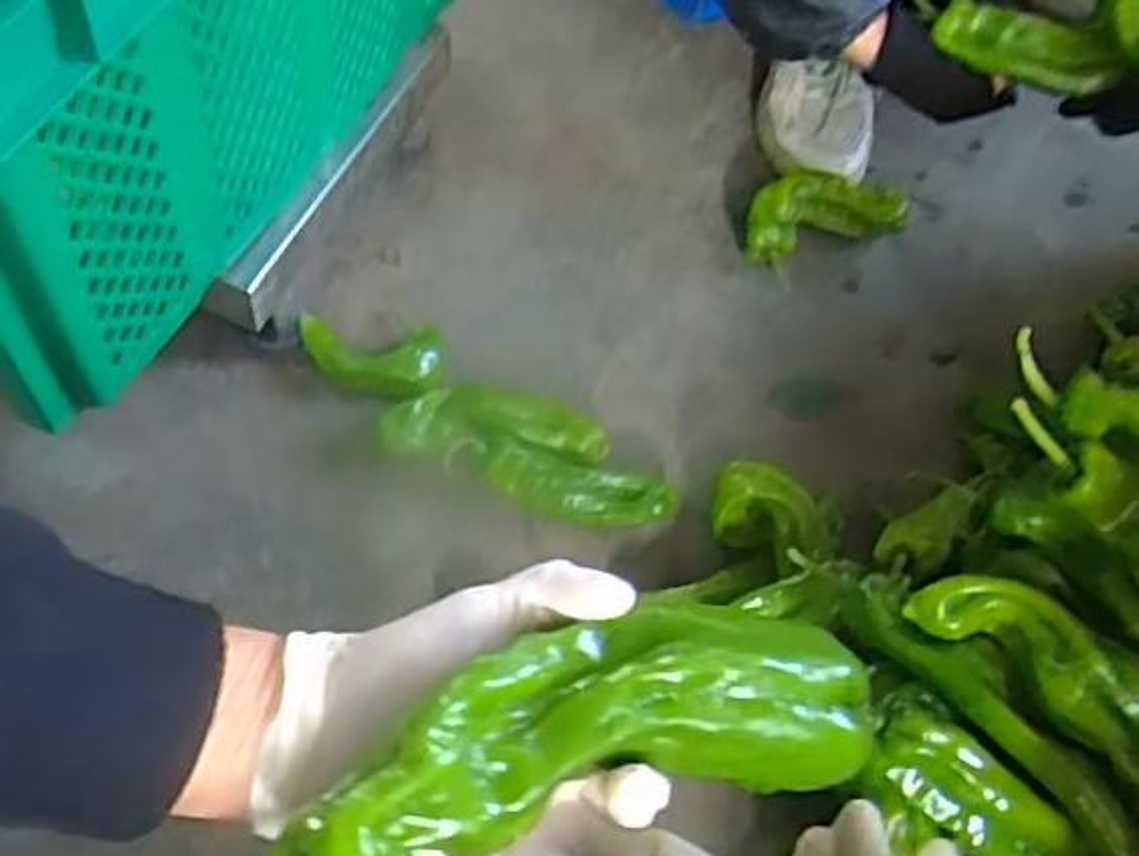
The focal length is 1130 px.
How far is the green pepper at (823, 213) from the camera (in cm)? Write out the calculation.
Opposite edges: (744, 256), (905, 196)
Real span ~ 14.3 cm
Span in pixels = sqrt((905 - 744)**2 + (256 - 196)**2) = 172 px
Depth = focal length * real span / span in pixels = 1130 * 14.3 / 172 = 93.9 cm
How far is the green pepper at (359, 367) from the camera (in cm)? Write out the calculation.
Opposite edges: (302, 347), (443, 362)
Real span ~ 10.2 cm
Span in pixels = sqrt((443 - 302)**2 + (362 - 347)**2) = 142 px
Depth = focal length * real span / span in pixels = 1130 * 10.2 / 142 = 81.2 cm
